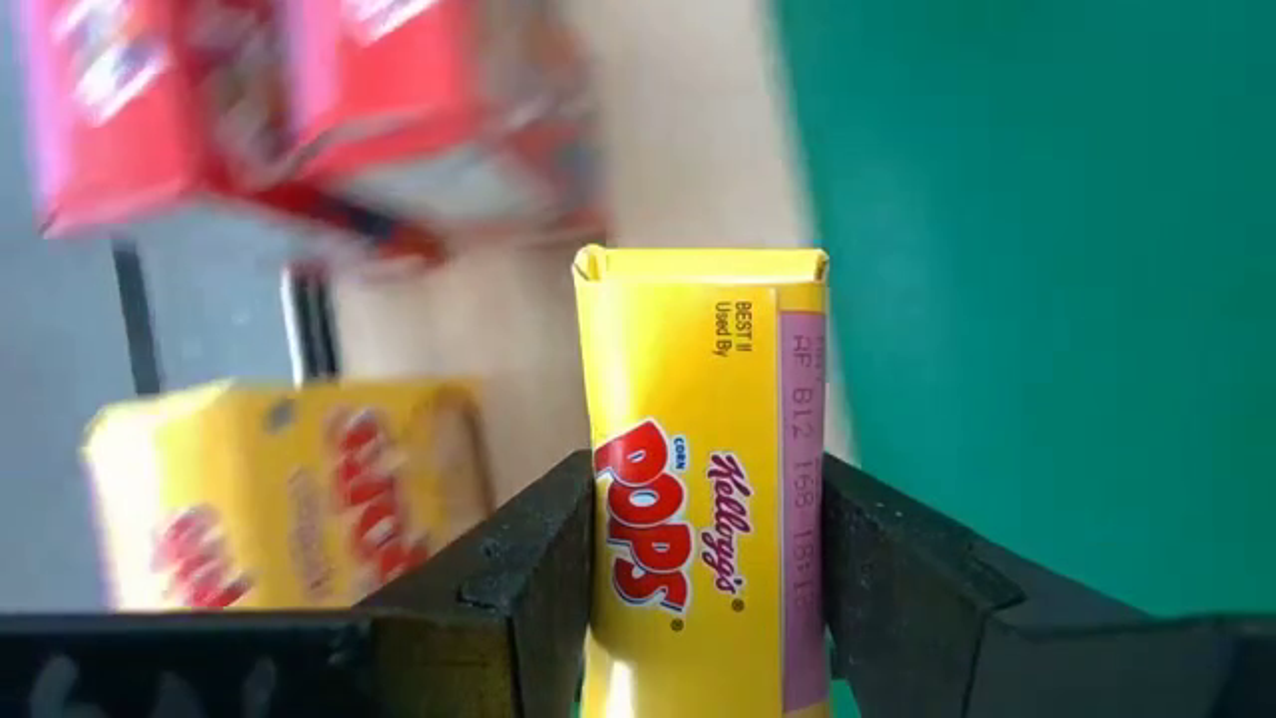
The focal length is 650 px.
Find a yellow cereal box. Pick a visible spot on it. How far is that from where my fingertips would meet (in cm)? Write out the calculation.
Where the fingertips would meet: at (703, 478), depth ≈ 11.0 cm
Yellow cereal box: at (702, 479), depth ≈ 8.6 cm
Forward = object depth - fingertip depth = 8.6 - 11.0 = -2.4 cm
Right of the fingertips ≈ -0.2 cm
Down from the fingertips ≈ -0.4 cm
Straight-line distance = sqrt(forward^2 + right^2 + down^2) = sqrt((-2.4)^2 + (-0.2)^2 + (-0.4)^2) = 2.4 cm
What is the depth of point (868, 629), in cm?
7.9
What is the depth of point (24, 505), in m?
0.433
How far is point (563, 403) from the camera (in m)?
0.250
